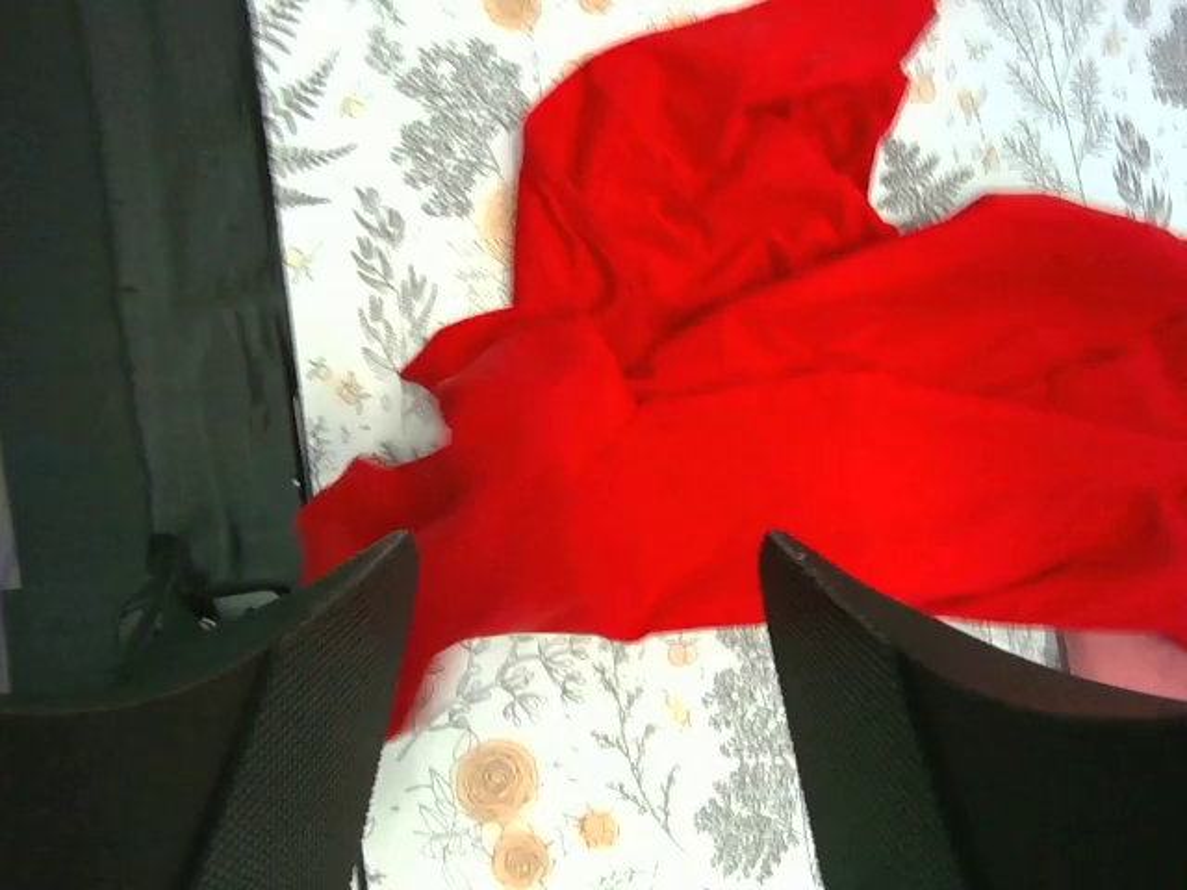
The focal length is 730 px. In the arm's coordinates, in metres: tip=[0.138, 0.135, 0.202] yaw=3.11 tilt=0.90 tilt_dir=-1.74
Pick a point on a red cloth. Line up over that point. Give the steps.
Red cloth: at (724, 360)
Going straight down, the gripper lands at: (529, 505)
Offset right in the image ≈ 0.090 m
Offset up in the image ≈ 0.065 m
Image right, in the arm's axes = (cos(yaw), sin(yaw)) = (cos(3.11), sin(3.11)) = (-1.000, 0.032)
Image up, in the arm's axes = (-sin(yaw), cos(yaw)) = (-0.032, -1.000)
Move = offset right · image right + offset up · image up = 0.090 · (-1.000, 0.032) + 0.065 · (-0.032, -1.000) = (-0.092, -0.062) m
New position = tip + move = (0.138, 0.135) + (-0.092, -0.062) = (0.046, 0.073) m
Distance to move = √((-0.092)² + (-0.062)²) = 0.111 m
Lined up before moving (within 0.02 m)? 0.111 ≥ 0.02, so no
